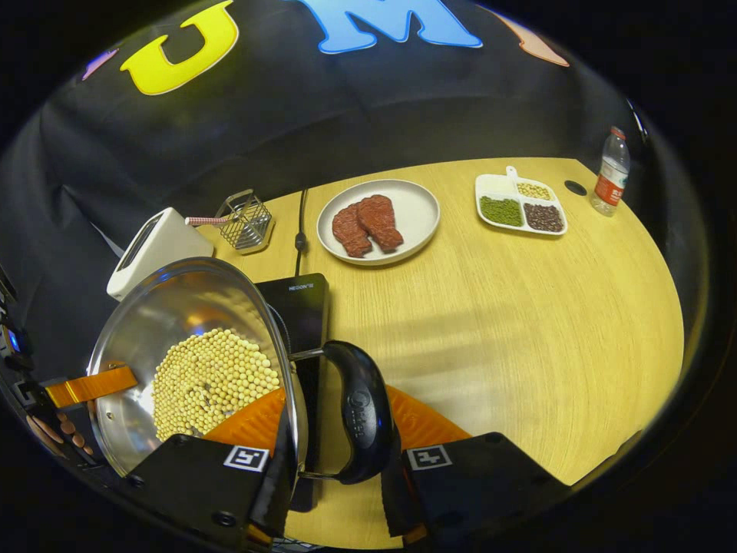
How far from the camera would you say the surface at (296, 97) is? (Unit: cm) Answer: 35.9 centimetres
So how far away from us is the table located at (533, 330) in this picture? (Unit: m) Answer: 0.244 metres
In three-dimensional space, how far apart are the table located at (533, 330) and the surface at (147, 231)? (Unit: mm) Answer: 659 millimetres
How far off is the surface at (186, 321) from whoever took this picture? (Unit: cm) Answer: 19.8 centimetres
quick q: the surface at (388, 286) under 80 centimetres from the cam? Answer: yes
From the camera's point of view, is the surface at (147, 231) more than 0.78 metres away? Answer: no
